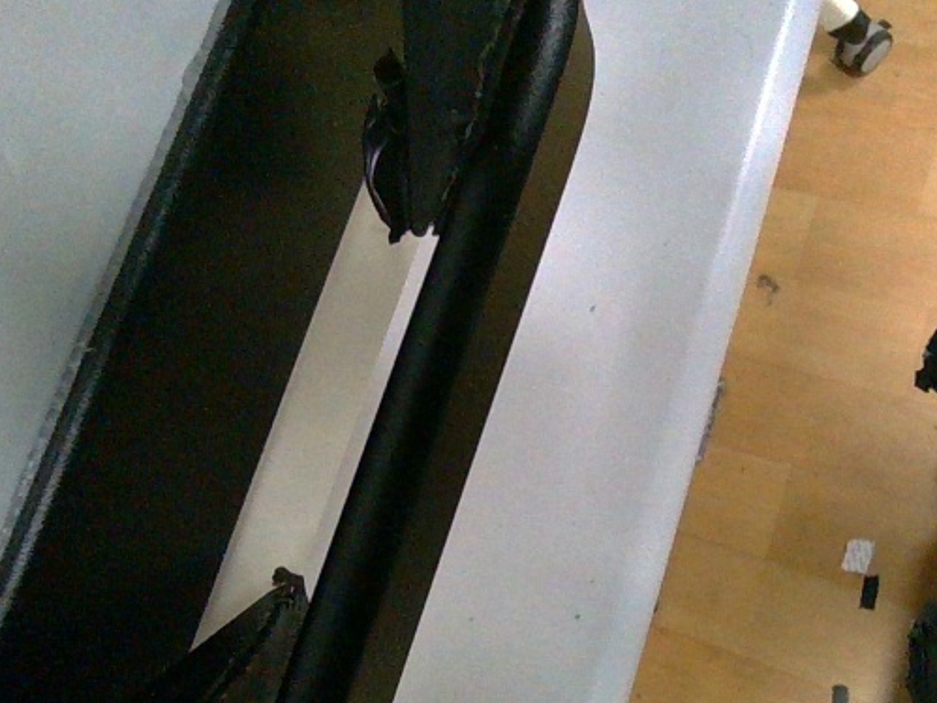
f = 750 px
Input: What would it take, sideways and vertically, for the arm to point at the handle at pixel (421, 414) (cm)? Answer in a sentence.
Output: Correction is 2.1cm to the left and 3.1cm up.
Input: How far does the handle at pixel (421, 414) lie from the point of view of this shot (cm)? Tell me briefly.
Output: Estimated at 8.1cm.
